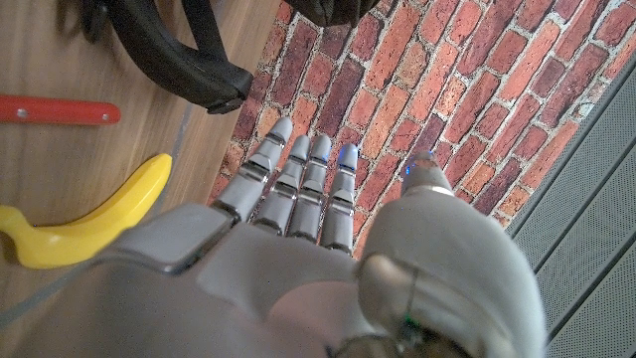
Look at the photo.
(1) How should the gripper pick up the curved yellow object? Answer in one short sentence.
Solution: Grip it gently around the middle, across its narrow width.
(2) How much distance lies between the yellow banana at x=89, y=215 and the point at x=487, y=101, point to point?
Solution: Estimated: 82.2 cm.
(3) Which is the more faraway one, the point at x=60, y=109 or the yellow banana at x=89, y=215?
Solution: The more distant is the yellow banana.
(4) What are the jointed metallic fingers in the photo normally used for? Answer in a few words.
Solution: Grasping and holding objects
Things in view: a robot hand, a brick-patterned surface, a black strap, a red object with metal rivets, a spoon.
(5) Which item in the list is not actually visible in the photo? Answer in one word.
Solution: Spoon
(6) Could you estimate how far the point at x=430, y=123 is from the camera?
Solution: It's roughly 61.7 cm from the lens.
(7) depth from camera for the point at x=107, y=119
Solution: 18.8 cm from the camera.
